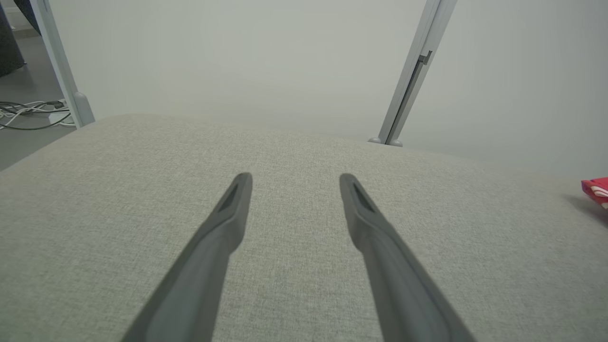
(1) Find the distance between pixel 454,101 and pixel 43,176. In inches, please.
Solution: My estimate is 33.7 in.
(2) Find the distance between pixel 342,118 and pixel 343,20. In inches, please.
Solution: My estimate is 10.2 in.
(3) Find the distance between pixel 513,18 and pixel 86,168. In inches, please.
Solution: My estimate is 34.6 in.
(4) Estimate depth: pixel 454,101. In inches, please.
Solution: Roughly 25.7 in from the viewpoint.
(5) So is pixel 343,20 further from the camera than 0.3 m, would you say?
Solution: yep
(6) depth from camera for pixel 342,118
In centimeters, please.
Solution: Estimated at 70.5 cm.
